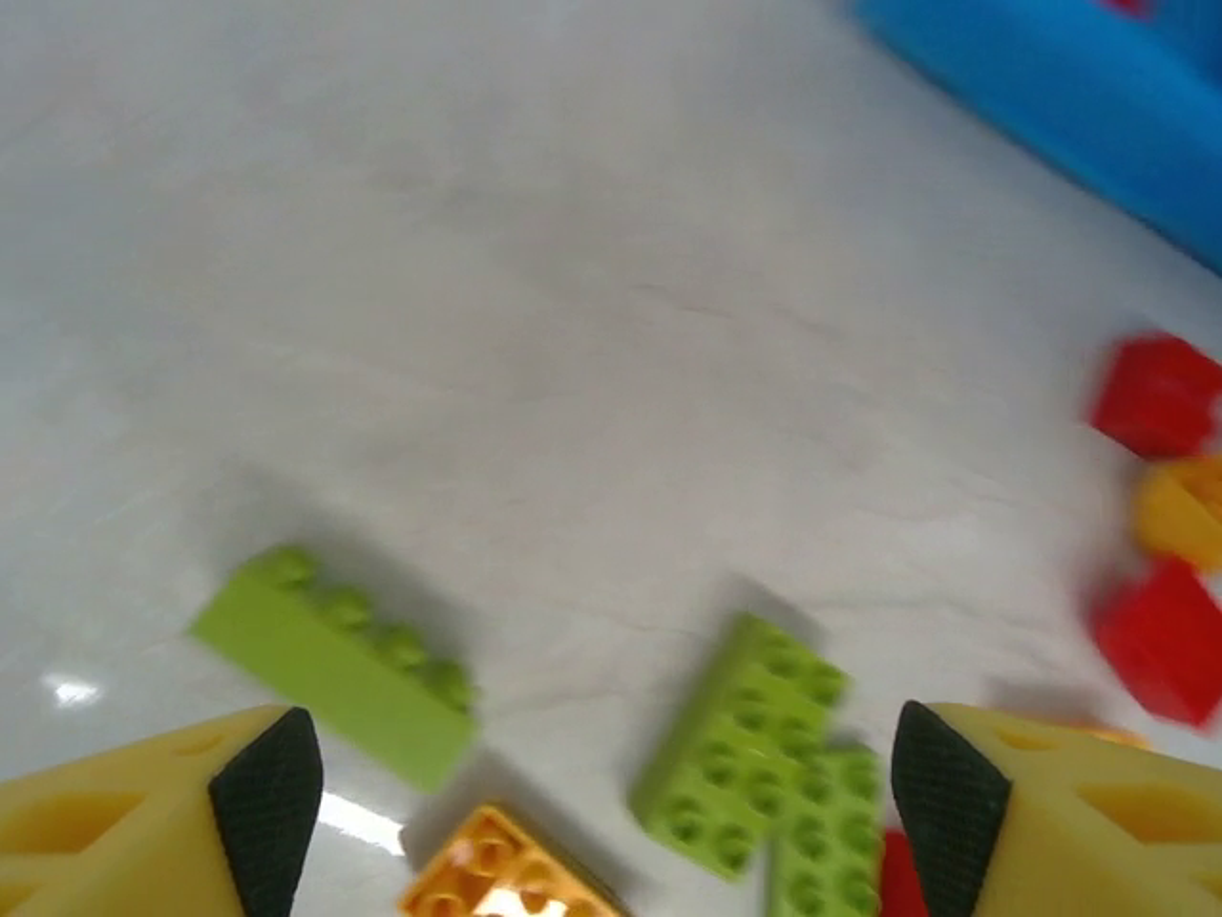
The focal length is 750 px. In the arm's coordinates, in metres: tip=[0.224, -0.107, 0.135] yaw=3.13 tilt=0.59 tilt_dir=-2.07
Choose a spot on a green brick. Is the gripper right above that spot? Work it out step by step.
Green brick: pixel (302, 635)
Going straight down, the gripper lands at: (478, 621)
Gap right in the picture ≈ -0.041 m
Gap up in the picture ≈ 0.004 m
Picture right, in the arm's axes = (cos(yaw), sin(yaw)) = (cos(3.13), sin(3.13)) = (-1.000, 0.012)
Picture up, in the arm's axes = (-sin(yaw), cos(yaw)) = (-0.012, -1.000)
Move = gap right × picture right + gap up × picture up = -0.041 × (-1.000, 0.012) + 0.004 × (-0.012, -1.000) = (0.041, -0.004) m
Goal = tip + move = (0.224, -0.107) + (0.041, -0.004) = (0.265, -0.111) m
Distance to move = √(0.041² + (-0.004)²) = 0.041 m
Lined up (within 0.02 m)? 0.041 ≥ 0.02, so no
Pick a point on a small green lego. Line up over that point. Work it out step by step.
Small green lego: pixel (829, 831)
Going straight down, the gripper lands at: (478, 621)
Gap right in the picture ≈ 0.098 m
Gap up in the picture ≈ -0.063 m
Picture right, in the arm's axes = (cos(yaw), sin(yaw)) = (cos(3.13), sin(3.13)) = (-1.000, 0.012)
Picture up, in the arm's axes = (-sin(yaw), cos(yaw)) = (-0.012, -1.000)
Move = gap right × picture right + gap up × picture up = 0.098 × (-1.000, 0.012) + (-0.063) × (-0.012, -1.000) = (-0.097, 0.064) m
Goal = tip + move = (0.224, -0.107) + (-0.097, 0.064) = (0.127, -0.043) m
Distance to move = √((-0.097)² + 0.064²) = 0.116 m
Lined up to begin with (within 0.02 m)? 0.116 ≥ 0.02, so no
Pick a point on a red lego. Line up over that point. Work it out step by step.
Red lego: pixel (1159, 386)
Going straight down, the gripper lands at: (478, 621)
Gap right in the picture ≈ 0.210 m
Gap up in the picture ≈ 0.066 m
Picture right, in the arm's axes = (cos(yaw), sin(yaw)) = (cos(3.13), sin(3.13)) = (-1.000, 0.012)
Picture up, in the arm's axes = (-sin(yaw), cos(yaw)) = (-0.012, -1.000)
Move = gap right × picture right + gap up × picture up = 0.210 × (-1.000, 0.012) + 0.066 × (-0.012, -1.000) = (-0.211, -0.063) m
Goal = tip + move = (0.224, -0.107) + (-0.211, -0.063) = (0.013, -0.170) m
Distance to move = √((-0.211)² + (-0.063)²) = 0.220 m
Lined up to begin with (within 0.02 m)? 0.220 ≥ 0.02, so no
